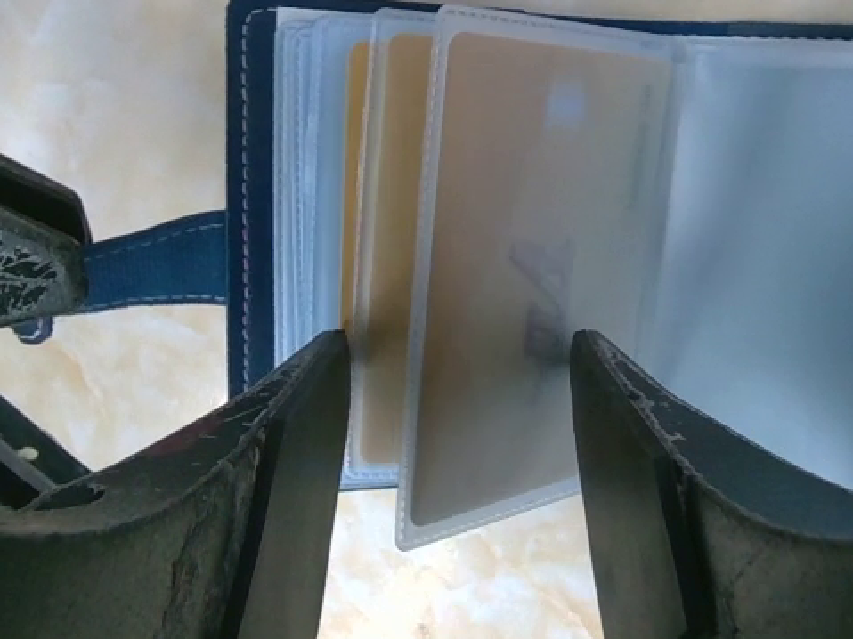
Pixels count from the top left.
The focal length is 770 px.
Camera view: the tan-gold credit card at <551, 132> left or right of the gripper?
Right!
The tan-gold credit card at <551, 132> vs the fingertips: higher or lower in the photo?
In the photo, the tan-gold credit card at <551, 132> appears higher than the fingertips.
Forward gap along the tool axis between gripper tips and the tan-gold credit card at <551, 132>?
3 cm from the fingertips.
